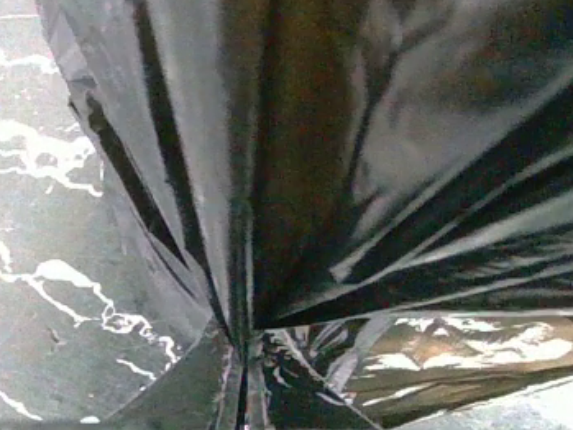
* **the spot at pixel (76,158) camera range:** 283mm
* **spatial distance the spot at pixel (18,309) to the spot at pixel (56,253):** 30mm
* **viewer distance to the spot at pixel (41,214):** 281mm
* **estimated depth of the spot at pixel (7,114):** 287mm
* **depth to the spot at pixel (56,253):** 279mm
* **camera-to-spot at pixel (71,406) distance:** 271mm
